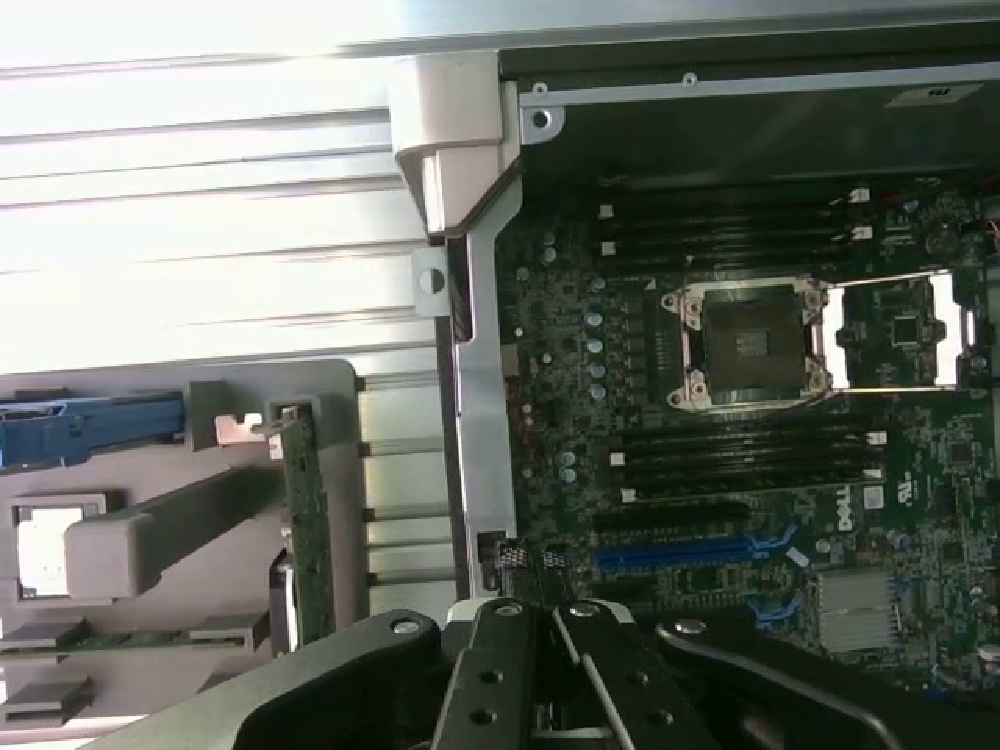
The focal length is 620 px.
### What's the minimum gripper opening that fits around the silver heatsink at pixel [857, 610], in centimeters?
4 centimeters

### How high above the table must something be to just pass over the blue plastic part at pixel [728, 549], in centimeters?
3 centimeters

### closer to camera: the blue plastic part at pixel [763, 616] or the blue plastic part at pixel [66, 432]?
the blue plastic part at pixel [66, 432]

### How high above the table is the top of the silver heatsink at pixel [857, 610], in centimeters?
2 centimeters

